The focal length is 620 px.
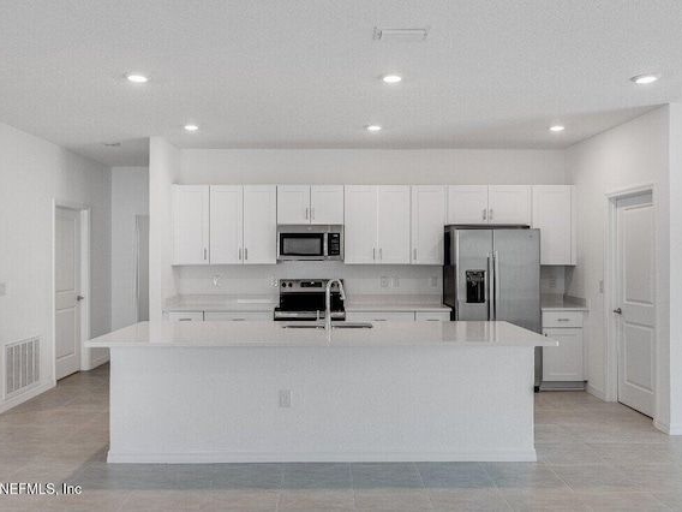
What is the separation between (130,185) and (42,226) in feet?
6.03

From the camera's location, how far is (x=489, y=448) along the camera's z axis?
4109mm

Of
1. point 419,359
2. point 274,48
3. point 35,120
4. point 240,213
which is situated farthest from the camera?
point 240,213

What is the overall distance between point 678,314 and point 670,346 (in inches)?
10.1

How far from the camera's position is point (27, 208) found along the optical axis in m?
5.88

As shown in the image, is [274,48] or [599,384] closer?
[274,48]

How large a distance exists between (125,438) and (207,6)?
108 inches

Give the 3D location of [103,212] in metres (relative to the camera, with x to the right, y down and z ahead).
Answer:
(-2.95, -0.54, 7.67)

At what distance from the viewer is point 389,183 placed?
678cm

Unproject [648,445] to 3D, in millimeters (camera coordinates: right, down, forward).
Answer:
(2208, 1356, 4471)

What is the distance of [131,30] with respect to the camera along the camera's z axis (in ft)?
10.5

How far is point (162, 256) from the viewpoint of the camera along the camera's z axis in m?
6.09

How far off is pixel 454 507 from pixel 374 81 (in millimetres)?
2687

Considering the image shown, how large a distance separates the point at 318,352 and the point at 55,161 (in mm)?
4032

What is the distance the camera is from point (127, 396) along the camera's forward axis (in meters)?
4.07

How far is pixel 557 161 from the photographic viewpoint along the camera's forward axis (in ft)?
22.4

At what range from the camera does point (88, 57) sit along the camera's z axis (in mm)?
3618

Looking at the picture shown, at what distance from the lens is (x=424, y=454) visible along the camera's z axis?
409 centimetres

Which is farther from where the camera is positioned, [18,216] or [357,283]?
[357,283]

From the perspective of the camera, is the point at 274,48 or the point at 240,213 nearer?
the point at 274,48

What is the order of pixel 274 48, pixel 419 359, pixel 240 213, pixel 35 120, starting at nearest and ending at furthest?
pixel 274 48 → pixel 419 359 → pixel 35 120 → pixel 240 213

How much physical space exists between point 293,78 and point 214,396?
2159mm

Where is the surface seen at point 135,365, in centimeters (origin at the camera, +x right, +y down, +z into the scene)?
(-136, 72, 407)
